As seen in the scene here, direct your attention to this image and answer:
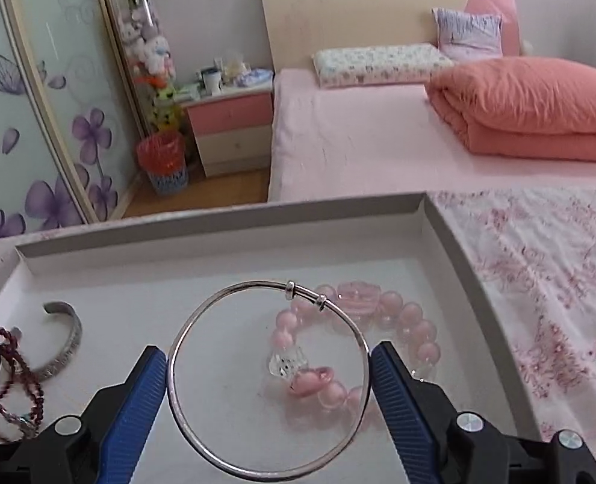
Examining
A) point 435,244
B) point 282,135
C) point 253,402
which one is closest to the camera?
point 253,402

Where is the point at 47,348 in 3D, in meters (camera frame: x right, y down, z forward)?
(-0.165, 0.070, 0.198)

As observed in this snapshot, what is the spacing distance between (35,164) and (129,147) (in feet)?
2.655

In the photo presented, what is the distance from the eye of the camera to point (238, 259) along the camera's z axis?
0.244m

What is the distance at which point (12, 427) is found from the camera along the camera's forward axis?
0.487 feet

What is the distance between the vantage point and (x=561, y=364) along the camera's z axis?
0.153 metres

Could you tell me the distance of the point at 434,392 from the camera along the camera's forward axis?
0.285 ft

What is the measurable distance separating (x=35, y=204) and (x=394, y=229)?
142.3 centimetres

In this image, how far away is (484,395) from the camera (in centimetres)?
14.4

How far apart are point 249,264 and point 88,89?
5.871 ft

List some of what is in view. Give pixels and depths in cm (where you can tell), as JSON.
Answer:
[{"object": "bead string", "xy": [15, 394]}, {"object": "tray", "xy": [211, 226], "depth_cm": 24.5}, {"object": "thin silver bangle", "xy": [290, 290]}, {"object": "pink bead bracelet", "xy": [415, 328]}]

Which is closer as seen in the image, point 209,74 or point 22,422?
point 22,422

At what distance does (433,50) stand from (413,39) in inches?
8.21

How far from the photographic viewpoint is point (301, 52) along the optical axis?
182.8cm

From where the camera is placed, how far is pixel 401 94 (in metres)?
1.404

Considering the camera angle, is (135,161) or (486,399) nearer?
(486,399)

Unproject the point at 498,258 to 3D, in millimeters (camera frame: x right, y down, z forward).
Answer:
(133, 10, 222)

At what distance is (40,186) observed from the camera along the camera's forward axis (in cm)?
120.1
